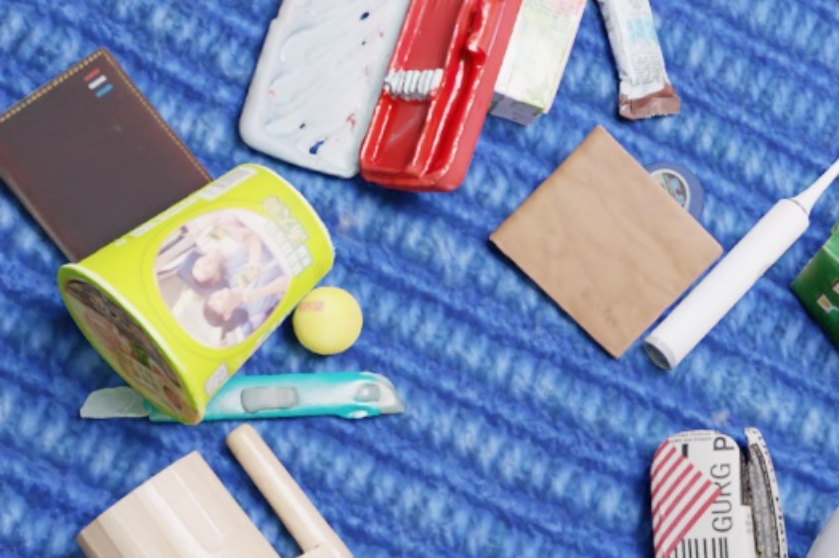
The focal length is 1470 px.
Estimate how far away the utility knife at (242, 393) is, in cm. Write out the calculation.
Edges: (84, 401), (397, 393)
True size across the line of sight ≈ 18.4 cm
Size in the image = √((397 - 84)² + (401 - 393)²) = 313 px
Depth = focal length · true size / size in the image = 1470 · 18.4 / 313 = 86.4 cm
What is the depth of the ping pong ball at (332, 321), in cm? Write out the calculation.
Edges: (291, 319), (363, 319)
True size across the line of sight ≈ 4.3 cm
Size in the image = 363 - 291 = 72 px
Depth = focal length · true size / size in the image = 1470 · 4.3 / 72 = 87.8 cm
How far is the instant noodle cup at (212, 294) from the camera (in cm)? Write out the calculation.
Edges: (277, 173), (111, 367)
True size across the line of sight ≈ 14.4 cm
Size in the image = √((277 - 111)² + (367 - 173)²) = 255 px
Depth = focal length · true size / size in the image = 1470 · 14.4 / 255 = 83.0 cm
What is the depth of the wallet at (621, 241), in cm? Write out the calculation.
Edges: (543, 180), (671, 305)
True size across the line of sight ≈ 11.3 cm
Size in the image = √((671 - 543)² + (305 - 180)²) = 179 px
Depth = focal length · true size / size in the image = 1470 · 11.3 / 179 = 92.8 cm
